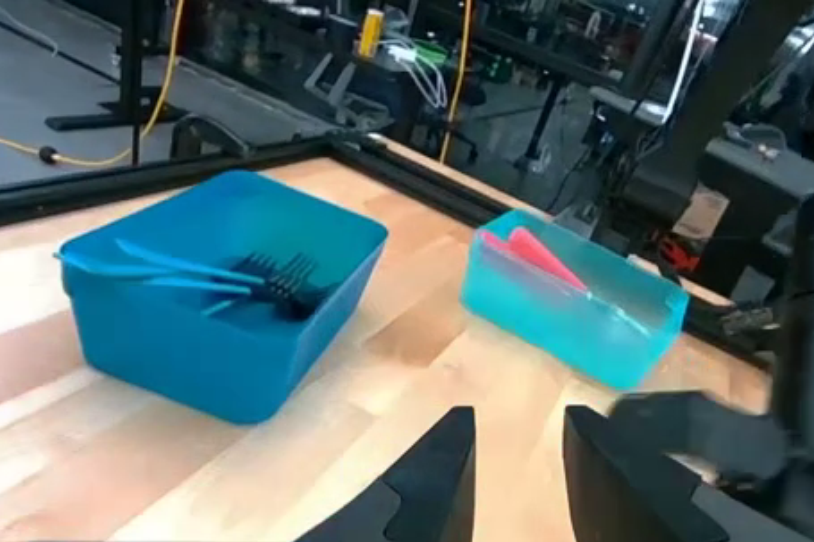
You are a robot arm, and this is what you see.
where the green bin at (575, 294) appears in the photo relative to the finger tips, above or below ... Above.
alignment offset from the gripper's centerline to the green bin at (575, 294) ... 7.8 centimeters to the right; 7.8 centimeters down.
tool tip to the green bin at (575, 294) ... 36.6 centimeters.
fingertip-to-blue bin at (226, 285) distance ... 30.2 centimeters.
